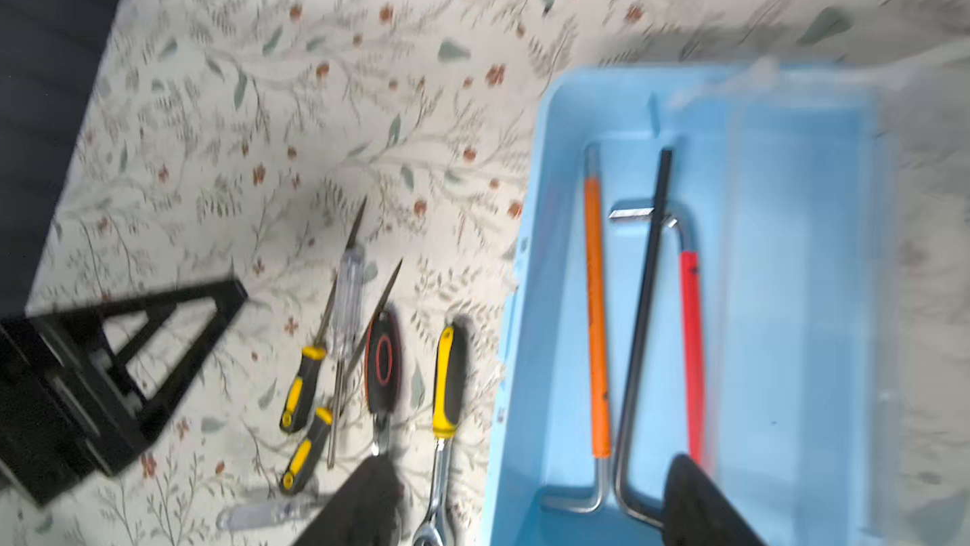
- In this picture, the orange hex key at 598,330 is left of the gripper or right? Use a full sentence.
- To line up with the orange hex key at 598,330, the gripper must shift right.
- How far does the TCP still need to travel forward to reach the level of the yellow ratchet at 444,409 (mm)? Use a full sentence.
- Ignoring sideways offset, the yellow ratchet at 444,409 is ahead of the fingertips along the approach axis by 151 millimeters.
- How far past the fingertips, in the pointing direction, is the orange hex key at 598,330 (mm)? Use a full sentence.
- The gripper's remaining advance to be level with the orange hex key at 598,330 is 158 millimeters.
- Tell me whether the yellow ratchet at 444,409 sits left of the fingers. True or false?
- true
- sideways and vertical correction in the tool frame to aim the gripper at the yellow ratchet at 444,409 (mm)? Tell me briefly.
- Go 52 millimeters to the left and 147 millimeters down.
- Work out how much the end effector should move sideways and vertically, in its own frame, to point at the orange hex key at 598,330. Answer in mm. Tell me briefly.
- You'd move 45 millimeters to the right and 94 millimeters down.
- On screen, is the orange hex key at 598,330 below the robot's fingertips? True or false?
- False.
